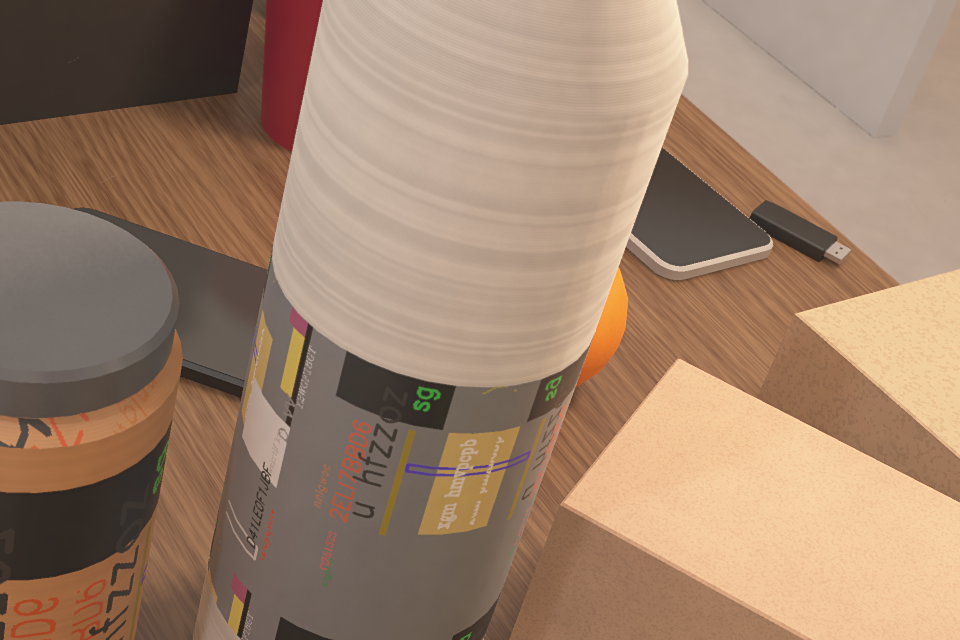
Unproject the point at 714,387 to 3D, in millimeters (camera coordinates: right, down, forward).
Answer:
(77, 22, 529)

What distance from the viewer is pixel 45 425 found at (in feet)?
1.271

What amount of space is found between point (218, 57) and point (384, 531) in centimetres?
40.4

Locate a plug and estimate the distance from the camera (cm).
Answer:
(799, 233), 79.4 cm

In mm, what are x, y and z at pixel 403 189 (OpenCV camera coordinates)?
(-17, -29, 361)

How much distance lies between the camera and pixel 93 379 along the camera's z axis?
385 mm

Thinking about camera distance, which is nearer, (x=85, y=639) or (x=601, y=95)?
(x=601, y=95)

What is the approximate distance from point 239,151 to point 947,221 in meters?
2.136

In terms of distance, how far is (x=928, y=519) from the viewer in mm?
500

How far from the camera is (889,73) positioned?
2809 mm

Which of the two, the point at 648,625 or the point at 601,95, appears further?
the point at 648,625

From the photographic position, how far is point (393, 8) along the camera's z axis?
34.9cm

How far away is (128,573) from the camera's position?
0.441 m

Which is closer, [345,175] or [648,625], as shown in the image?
[345,175]

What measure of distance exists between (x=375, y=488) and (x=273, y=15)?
0.368m

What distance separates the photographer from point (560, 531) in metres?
0.469

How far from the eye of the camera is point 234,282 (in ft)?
2.127

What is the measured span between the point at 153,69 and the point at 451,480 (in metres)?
0.399
